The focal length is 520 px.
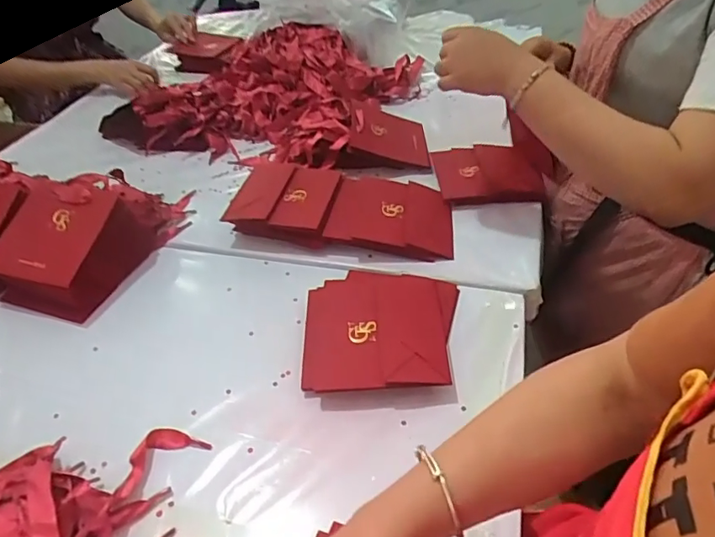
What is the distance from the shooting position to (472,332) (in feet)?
1.967

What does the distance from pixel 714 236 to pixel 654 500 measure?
63.1 cm

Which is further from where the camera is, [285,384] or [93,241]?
[93,241]

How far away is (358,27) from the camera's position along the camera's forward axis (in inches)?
41.31

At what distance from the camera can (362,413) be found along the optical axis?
52.9 cm

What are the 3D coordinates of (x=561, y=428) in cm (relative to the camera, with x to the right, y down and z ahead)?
(12.2, 9.5, 30.8)

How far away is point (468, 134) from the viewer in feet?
3.047

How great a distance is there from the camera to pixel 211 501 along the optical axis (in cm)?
47.2

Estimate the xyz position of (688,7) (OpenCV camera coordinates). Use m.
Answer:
(0.351, -0.277, 0.549)

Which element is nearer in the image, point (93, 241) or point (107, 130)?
point (93, 241)

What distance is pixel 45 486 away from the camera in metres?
0.451

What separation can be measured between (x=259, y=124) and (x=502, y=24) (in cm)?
66.8

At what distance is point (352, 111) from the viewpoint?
890mm

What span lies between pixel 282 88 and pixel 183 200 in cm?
34.5

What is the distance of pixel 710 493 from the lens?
158mm

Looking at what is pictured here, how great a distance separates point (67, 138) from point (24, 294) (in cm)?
50.3

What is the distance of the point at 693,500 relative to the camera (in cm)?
16.1

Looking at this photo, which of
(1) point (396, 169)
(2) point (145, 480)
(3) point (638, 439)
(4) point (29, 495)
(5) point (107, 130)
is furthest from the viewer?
(5) point (107, 130)

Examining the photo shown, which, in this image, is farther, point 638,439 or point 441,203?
point 441,203

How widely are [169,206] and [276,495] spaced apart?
512 millimetres

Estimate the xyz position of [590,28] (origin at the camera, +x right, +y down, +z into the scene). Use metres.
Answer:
(0.303, -0.313, 0.674)

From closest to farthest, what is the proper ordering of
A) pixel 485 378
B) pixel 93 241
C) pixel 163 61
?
pixel 485 378, pixel 93 241, pixel 163 61

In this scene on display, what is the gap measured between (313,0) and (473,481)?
1.037 m
